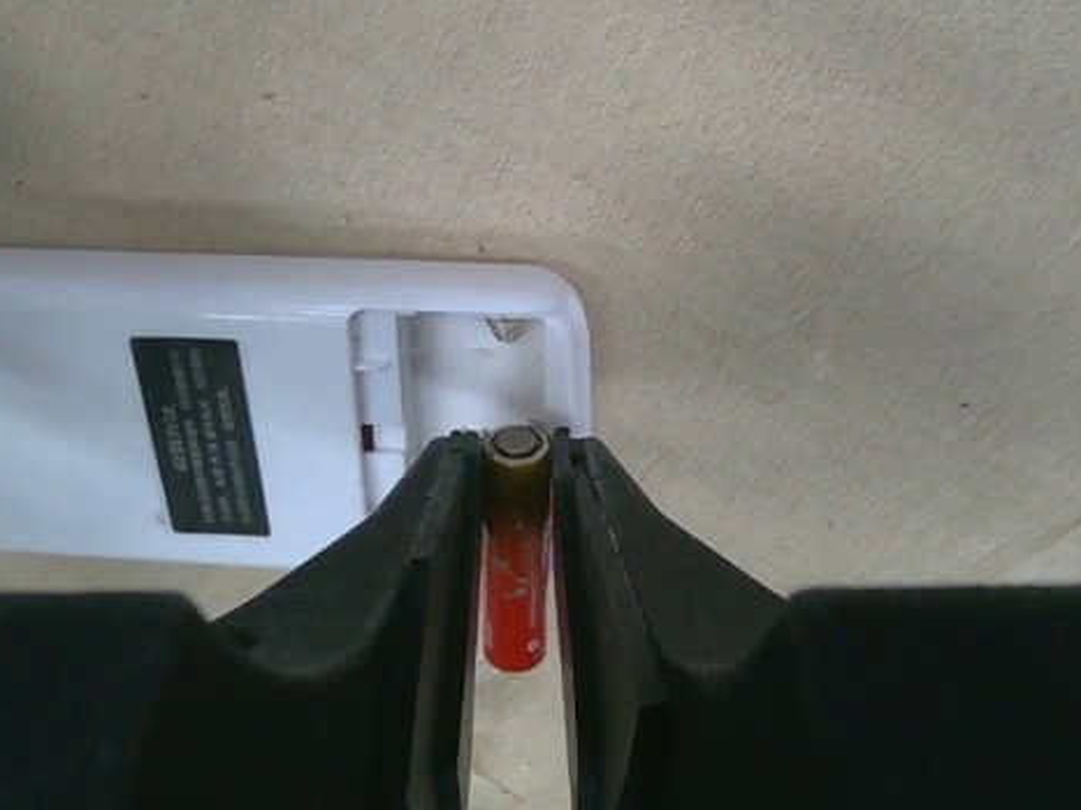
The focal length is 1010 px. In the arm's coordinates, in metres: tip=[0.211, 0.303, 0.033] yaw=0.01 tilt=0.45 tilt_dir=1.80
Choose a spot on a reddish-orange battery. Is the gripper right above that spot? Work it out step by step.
Reddish-orange battery: pixel (516, 446)
Going straight down, the gripper lands at: (526, 408)
Gap right in the image ≈ 0.001 m
Gap up in the image ≈ 0.006 m, ignoring height (the point only appears below the landing spot because of the viewpoint)
Image right, in the arm's axes = (cos(yaw), sin(yaw)) = (cos(0.01), sin(0.01)) = (1.000, 0.010)
Image up, in the arm's axes = (-sin(yaw), cos(yaw)) = (-0.010, 1.000)
Move = gap right * image right + gap up * image up = 0.001 * (1.000, 0.010) + 0.006 * (-0.010, 1.000) = (0.001, 0.006) m
New position = tip + move = (0.211, 0.303) + (0.001, 0.006) = (0.212, 0.309) m
Distance to move = sqrt(0.001^2 + 0.006^2) = 0.006 m
Lined up (within 0.02 m)? 0.006 < 0.02, so yes
